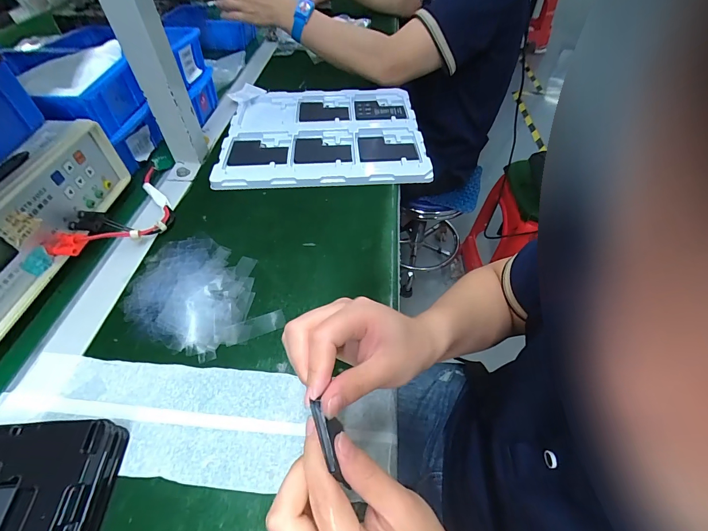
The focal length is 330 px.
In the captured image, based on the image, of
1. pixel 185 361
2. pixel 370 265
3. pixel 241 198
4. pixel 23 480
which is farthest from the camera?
pixel 241 198

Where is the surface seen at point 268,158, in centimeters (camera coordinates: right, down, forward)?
(-13.3, -16.6, 51.8)

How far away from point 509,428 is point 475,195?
2.624ft

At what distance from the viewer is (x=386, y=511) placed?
0.178 meters

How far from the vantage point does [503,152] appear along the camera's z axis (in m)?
1.019

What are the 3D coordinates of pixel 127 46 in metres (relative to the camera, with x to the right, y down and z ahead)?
(-0.257, -0.250, 0.381)

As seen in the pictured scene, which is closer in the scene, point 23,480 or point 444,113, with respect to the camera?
point 23,480

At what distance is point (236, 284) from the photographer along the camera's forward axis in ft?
1.229

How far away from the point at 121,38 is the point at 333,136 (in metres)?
0.289

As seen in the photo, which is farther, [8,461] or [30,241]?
[30,241]

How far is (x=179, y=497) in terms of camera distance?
0.822 feet

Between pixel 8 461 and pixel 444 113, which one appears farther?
pixel 444 113

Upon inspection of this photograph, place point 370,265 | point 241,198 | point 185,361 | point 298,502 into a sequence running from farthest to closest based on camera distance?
point 241,198 > point 370,265 > point 185,361 > point 298,502

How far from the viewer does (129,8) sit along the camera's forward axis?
0.352 m

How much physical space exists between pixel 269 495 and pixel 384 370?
0.139 meters

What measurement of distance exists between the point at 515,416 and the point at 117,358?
370mm

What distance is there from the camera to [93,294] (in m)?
0.365

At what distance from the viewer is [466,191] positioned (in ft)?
3.202

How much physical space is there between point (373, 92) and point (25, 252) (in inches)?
22.47

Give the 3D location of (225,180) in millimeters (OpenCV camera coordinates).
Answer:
(-180, -120, 470)

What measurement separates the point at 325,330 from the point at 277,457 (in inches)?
5.40

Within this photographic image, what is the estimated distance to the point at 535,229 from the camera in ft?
2.924

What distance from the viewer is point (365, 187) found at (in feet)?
1.586
